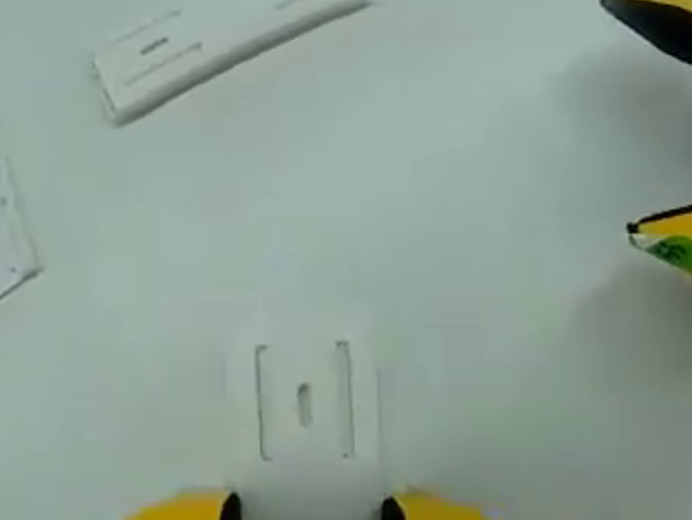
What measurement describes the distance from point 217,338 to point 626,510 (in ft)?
0.519

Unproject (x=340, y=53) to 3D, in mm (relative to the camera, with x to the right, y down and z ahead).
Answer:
(-1, -78, 165)

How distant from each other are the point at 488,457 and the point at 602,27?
0.199 metres

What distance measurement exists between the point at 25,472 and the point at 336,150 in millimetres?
155

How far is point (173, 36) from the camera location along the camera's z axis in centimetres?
16.4

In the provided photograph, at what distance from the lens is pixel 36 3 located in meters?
0.168

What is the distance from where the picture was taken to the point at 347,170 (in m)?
0.152

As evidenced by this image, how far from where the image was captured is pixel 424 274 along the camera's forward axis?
0.145 m

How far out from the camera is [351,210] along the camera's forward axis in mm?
149

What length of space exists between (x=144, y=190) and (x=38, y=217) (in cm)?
4.3

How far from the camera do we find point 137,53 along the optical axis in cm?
16.1

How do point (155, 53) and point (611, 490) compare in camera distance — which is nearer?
point (611, 490)

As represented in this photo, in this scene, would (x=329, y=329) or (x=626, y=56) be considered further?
(x=626, y=56)

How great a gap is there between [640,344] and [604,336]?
0.018 m

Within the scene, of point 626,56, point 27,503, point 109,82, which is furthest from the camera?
point 626,56

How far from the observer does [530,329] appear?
0.143 meters

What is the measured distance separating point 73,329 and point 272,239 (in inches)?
2.87

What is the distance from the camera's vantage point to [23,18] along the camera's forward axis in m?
0.165

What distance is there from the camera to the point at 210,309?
13.8 centimetres

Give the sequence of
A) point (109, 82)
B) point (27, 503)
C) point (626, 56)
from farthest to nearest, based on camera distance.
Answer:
point (626, 56)
point (109, 82)
point (27, 503)

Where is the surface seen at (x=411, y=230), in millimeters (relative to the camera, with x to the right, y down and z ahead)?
(21, -10, 149)

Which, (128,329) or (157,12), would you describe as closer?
(128,329)

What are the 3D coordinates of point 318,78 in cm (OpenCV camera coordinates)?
(-0.9, -6.6, 16.1)
